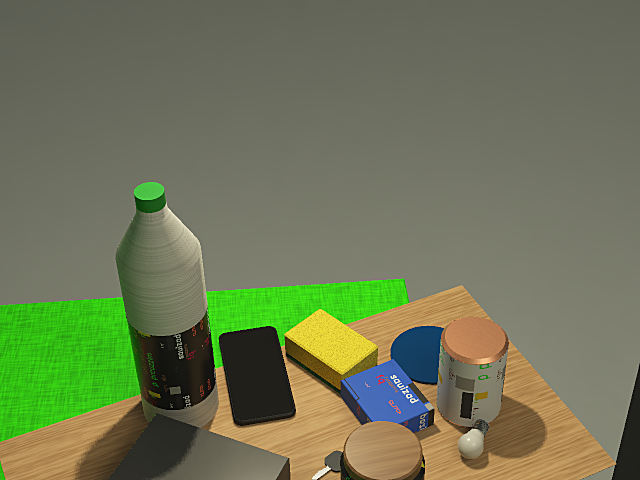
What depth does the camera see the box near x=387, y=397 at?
1.21 metres.
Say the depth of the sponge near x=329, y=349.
1.26 metres.
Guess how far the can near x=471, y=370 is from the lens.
1.15 metres.
